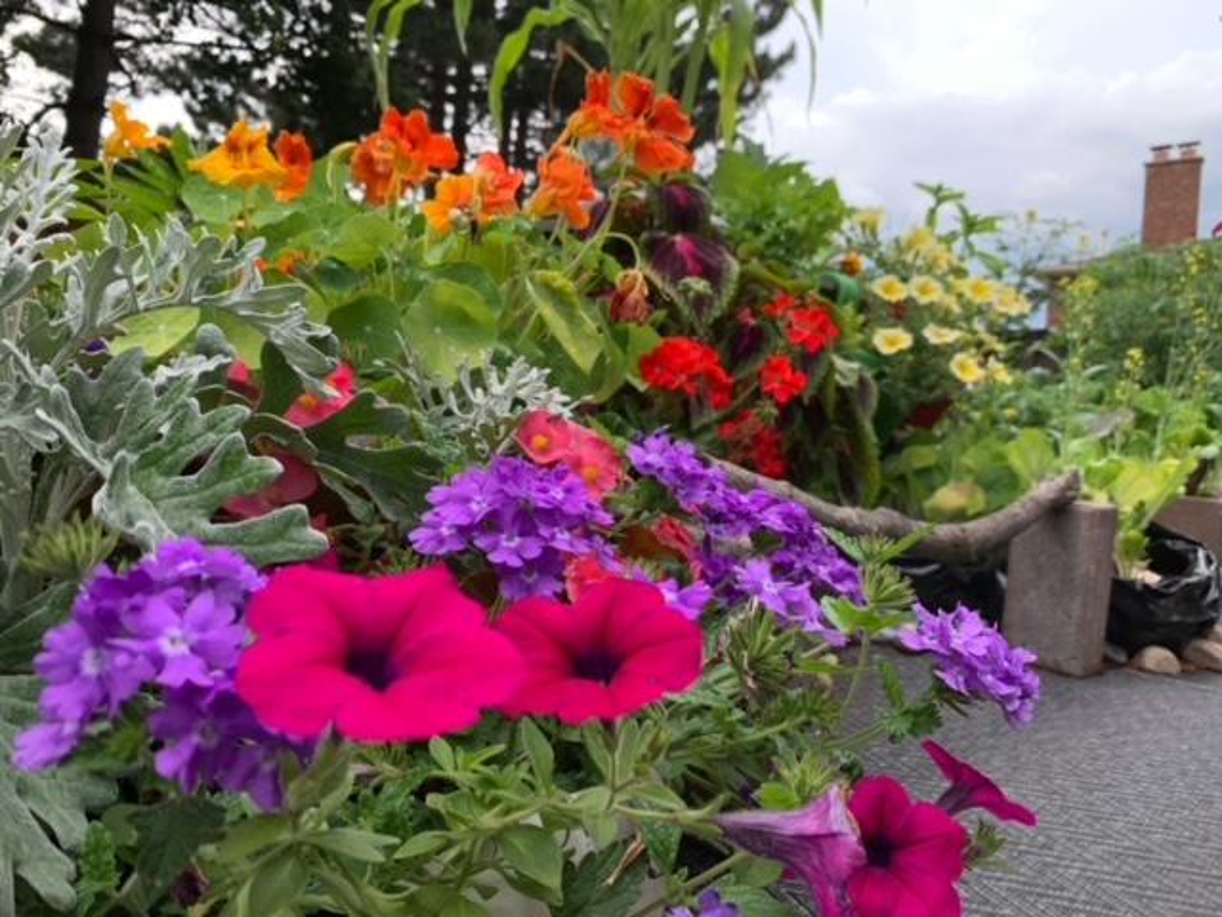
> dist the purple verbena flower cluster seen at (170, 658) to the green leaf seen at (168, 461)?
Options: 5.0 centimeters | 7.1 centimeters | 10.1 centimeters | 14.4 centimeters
10.1 centimeters
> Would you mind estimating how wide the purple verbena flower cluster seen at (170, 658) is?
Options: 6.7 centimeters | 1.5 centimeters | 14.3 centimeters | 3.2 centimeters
6.7 centimeters
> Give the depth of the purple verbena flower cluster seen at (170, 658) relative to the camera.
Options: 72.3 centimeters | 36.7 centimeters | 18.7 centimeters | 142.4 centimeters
36.7 centimeters
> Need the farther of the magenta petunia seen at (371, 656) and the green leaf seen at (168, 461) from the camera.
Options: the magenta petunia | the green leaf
the green leaf
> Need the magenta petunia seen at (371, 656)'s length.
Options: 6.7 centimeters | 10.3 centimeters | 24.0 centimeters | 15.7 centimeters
6.7 centimeters
